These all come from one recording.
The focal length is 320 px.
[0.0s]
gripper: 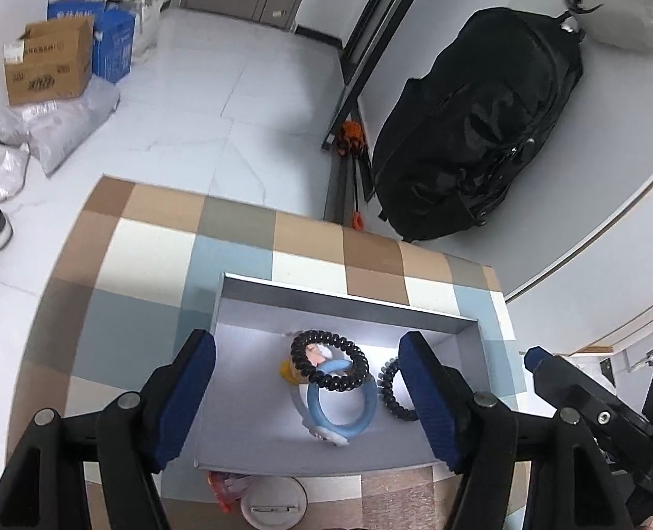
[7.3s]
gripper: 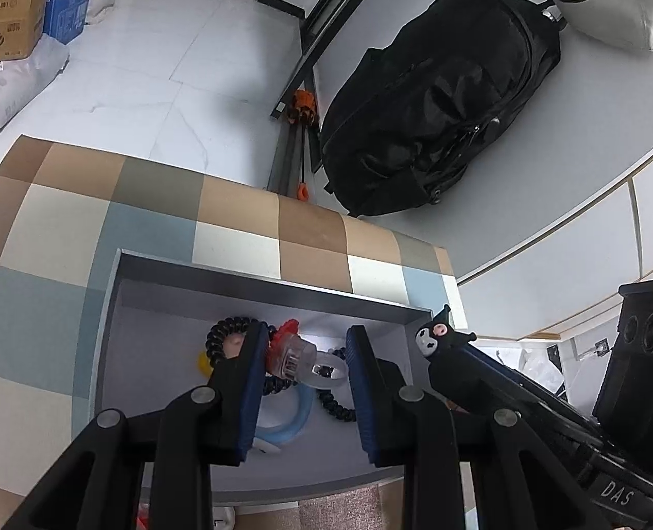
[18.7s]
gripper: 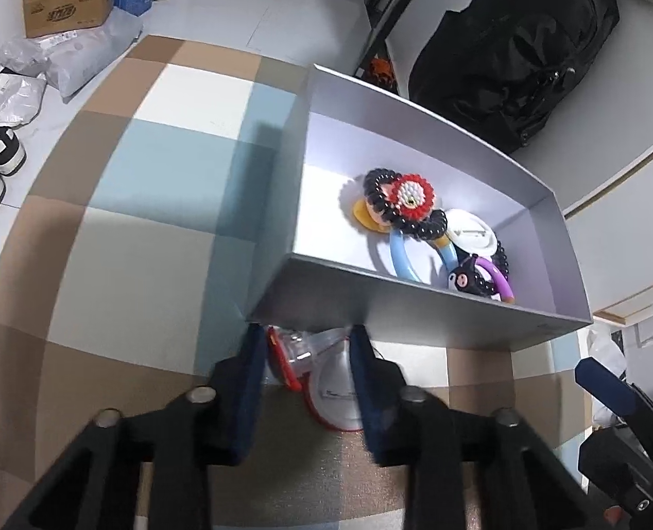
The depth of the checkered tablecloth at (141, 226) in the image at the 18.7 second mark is 0.121 m.
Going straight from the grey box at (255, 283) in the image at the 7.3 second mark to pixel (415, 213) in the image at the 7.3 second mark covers 0.472 m.
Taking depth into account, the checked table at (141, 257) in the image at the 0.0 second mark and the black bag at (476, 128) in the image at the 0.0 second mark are 0.422 m apart.
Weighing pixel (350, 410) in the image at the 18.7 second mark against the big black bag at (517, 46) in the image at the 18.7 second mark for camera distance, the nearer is pixel (350, 410) in the image at the 18.7 second mark.
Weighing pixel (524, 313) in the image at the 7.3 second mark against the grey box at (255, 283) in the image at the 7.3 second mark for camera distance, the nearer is the grey box at (255, 283) in the image at the 7.3 second mark.
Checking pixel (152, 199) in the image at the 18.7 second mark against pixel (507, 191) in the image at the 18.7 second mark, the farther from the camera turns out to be pixel (507, 191) in the image at the 18.7 second mark.
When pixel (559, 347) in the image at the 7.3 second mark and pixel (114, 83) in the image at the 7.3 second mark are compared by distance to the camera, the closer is pixel (114, 83) in the image at the 7.3 second mark.
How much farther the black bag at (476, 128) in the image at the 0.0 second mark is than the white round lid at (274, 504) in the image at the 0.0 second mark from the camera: 0.225 m.
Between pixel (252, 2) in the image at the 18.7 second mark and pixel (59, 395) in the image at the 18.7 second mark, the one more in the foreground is pixel (59, 395) in the image at the 18.7 second mark.
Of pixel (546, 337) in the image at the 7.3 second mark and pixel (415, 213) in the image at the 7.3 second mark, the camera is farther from pixel (546, 337) in the image at the 7.3 second mark.
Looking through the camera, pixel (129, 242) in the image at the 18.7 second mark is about 0.116 m away.
